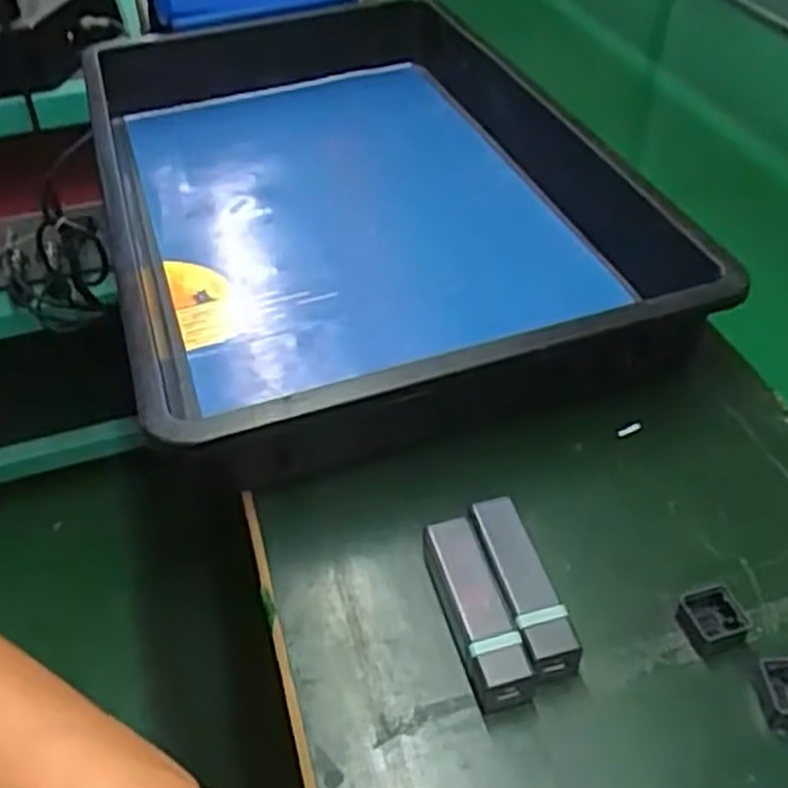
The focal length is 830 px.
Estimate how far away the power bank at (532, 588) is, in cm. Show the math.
Endpoints: (491, 499), (565, 675)
Actual size: about 9.5 cm
Apparent size = sqrt((565 - 491)^2 + (675 - 499)^2) = 191 px
Distance from the camera = focal length * actual size / apparent size = 830 * 9.5 / 191 = 41.3 cm
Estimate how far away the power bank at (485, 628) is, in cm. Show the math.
Endpoints: (443, 521), (513, 707)
Actual size: about 9.7 cm
Apparent size = sqrt((513 - 443)^2 + (707 - 521)^2) = 199 px
Distance from the camera = focal length * actual size / apparent size = 830 * 9.7 / 199 = 40.5 cm
